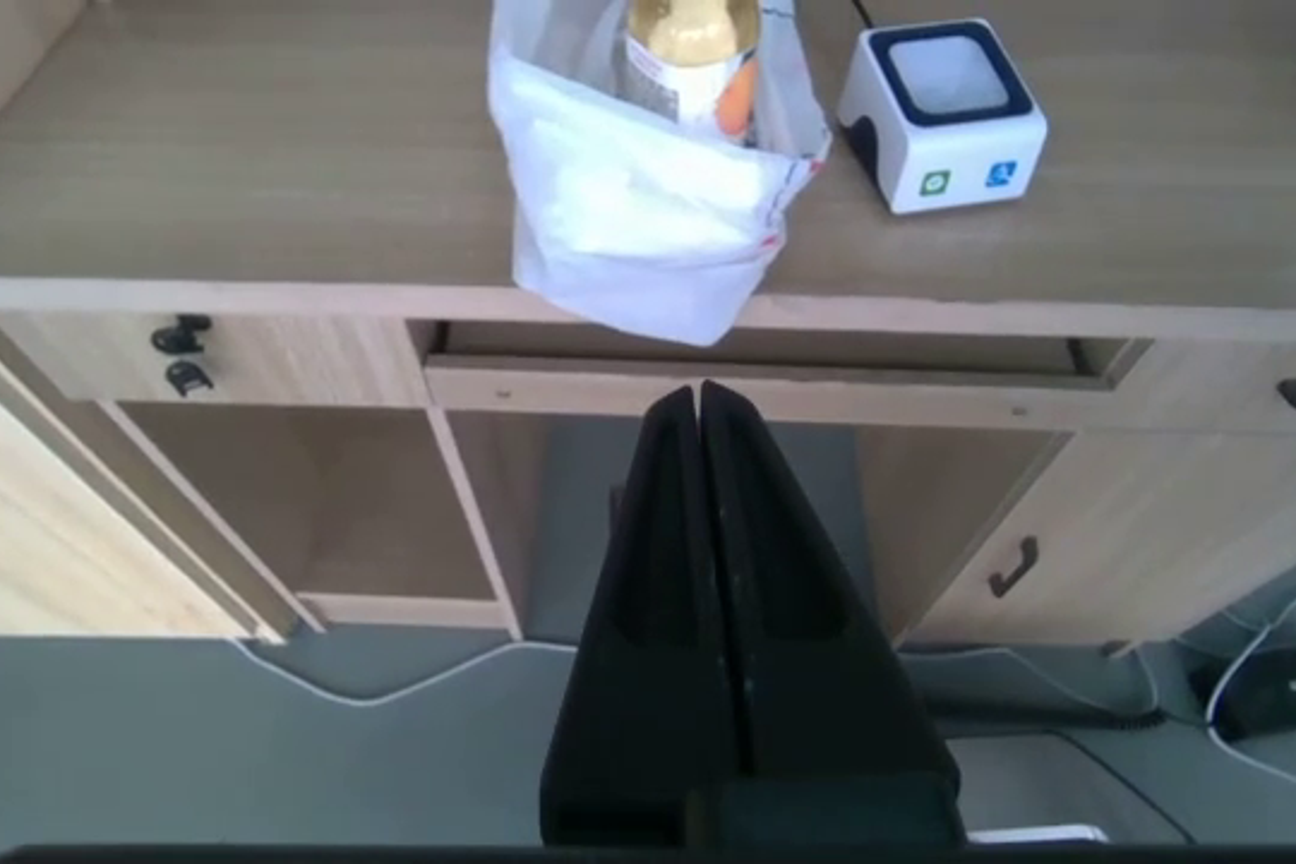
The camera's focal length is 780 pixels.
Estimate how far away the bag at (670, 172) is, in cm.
41.9
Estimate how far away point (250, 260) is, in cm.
49.8
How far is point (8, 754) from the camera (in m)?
1.01
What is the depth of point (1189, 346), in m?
0.52
